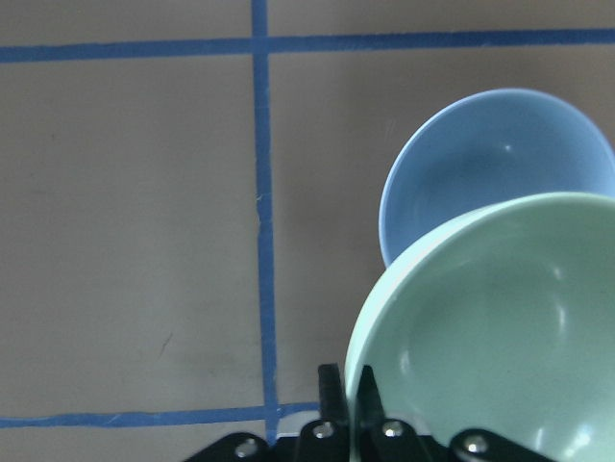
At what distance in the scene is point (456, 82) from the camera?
0.285 m

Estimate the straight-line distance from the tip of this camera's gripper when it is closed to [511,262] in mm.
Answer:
80

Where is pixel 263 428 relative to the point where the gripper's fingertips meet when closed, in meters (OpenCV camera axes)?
(-0.045, 0.079, 0.150)

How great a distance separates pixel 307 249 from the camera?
296mm

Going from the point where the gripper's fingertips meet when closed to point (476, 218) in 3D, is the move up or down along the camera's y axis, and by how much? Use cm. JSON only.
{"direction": "up", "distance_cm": 6.2}

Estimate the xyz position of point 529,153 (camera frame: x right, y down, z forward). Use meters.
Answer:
(0.133, -0.048, 0.269)

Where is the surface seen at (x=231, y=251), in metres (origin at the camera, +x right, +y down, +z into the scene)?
(-0.052, 0.012, 0.295)

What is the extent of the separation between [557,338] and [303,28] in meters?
0.223

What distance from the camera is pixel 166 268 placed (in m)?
0.295

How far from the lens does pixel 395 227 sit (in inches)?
10.30

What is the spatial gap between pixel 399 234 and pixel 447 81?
10.5cm

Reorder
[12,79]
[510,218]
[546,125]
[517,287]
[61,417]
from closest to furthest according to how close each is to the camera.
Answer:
1. [510,218]
2. [517,287]
3. [546,125]
4. [12,79]
5. [61,417]

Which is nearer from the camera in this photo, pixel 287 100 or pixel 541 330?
pixel 541 330

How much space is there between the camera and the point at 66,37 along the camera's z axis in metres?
0.277

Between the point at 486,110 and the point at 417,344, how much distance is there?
0.466 ft

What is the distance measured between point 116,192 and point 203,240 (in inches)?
2.49

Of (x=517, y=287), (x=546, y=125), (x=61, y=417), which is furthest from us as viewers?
(x=61, y=417)

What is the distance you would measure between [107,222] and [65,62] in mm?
103

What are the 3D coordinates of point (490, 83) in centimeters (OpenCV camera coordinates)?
(11.6, -9.6, 28.6)

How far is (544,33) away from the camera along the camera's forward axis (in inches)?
11.14

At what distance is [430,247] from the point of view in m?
0.147

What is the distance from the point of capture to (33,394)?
30.3cm

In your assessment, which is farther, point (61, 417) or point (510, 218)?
point (61, 417)

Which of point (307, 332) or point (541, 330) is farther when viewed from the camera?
point (307, 332)

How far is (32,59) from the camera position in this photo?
0.278 metres

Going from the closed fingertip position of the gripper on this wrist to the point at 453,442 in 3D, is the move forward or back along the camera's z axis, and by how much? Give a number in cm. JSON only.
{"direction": "back", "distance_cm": 5.4}

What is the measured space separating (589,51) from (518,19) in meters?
0.051
